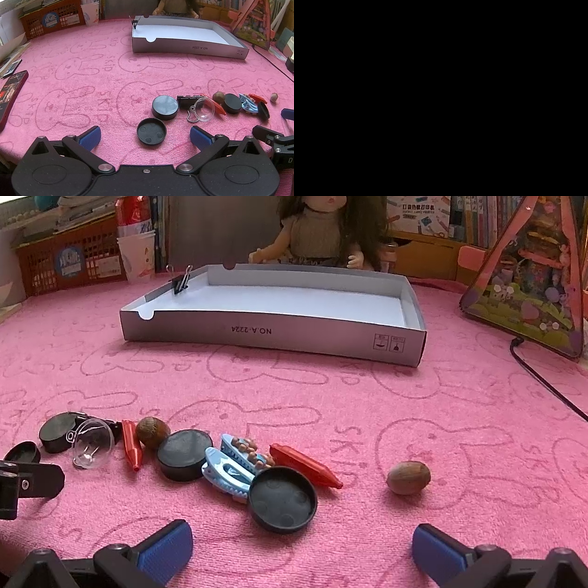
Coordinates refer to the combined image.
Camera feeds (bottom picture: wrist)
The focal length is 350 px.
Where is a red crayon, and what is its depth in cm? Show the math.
Pixel: (305, 465)
Endpoints: (269, 447), (343, 487)
Size in the image = sqrt((343 - 269)**2 + (487 - 447)**2) = 84 px
Physical size ~ 4.7 cm
Distance from the camera = focal length * physical size / size in the image = 350 * 4.7 / 84 = 19.6 cm
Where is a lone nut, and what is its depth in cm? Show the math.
Pixel: (409, 478)
Endpoints: (386, 478), (431, 478)
Size in the image = 431 - 386 = 45 px
Physical size ~ 2.4 cm
Distance from the camera = focal length * physical size / size in the image = 350 * 2.4 / 45 = 18.7 cm
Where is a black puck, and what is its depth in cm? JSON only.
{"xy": [185, 455], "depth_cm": 18.6}
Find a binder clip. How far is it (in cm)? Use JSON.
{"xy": [181, 280], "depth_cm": 40.8}
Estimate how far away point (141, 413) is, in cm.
23.1
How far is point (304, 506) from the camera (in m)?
0.166
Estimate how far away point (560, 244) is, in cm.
29.7
